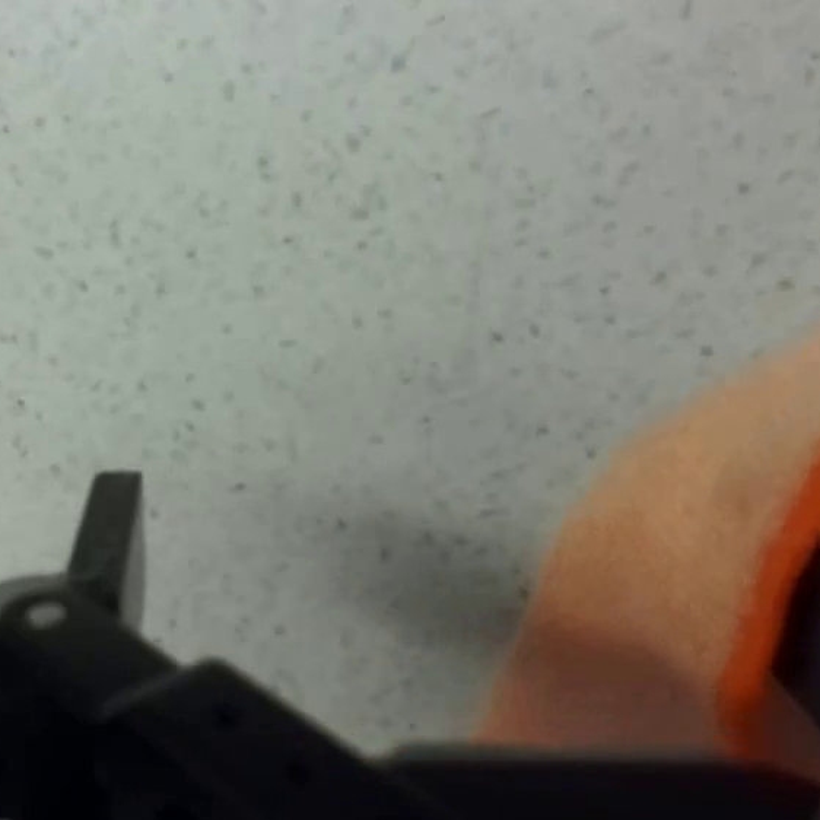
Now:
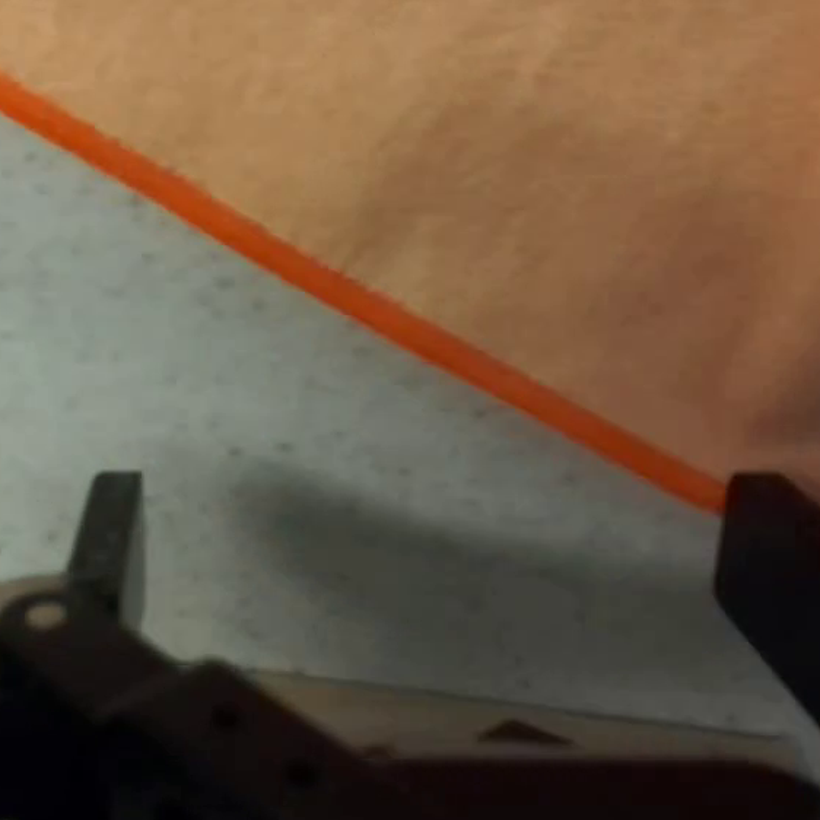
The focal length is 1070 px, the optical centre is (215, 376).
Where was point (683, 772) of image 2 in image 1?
on the gripper
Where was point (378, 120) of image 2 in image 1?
out of view
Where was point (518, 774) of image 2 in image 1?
on the gripper
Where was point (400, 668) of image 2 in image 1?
out of view
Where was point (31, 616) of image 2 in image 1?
on the gripper
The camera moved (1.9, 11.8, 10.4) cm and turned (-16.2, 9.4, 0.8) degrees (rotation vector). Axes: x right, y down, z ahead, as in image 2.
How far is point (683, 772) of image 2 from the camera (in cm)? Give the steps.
Match in image 1: it moves with the camera, so can't triangulate
Estimated depth ~ 9.4 cm
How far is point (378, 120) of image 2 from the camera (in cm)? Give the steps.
Match in image 1: out of view, so can't triangulate
Estimated depth ~ 15.3 cm
